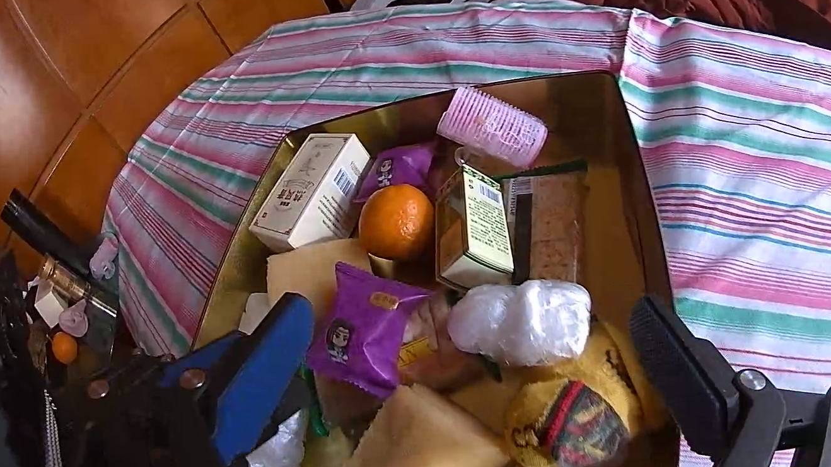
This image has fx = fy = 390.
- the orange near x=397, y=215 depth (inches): 9.0
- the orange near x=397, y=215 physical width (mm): 47
